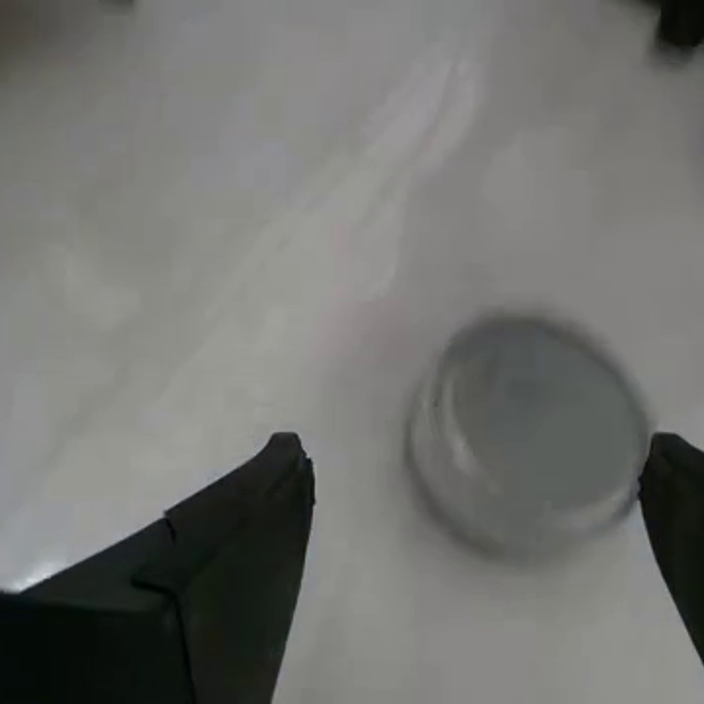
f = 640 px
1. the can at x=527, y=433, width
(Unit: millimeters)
Approximately 98 millimeters
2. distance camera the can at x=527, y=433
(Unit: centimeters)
Approximately 26.2 centimeters
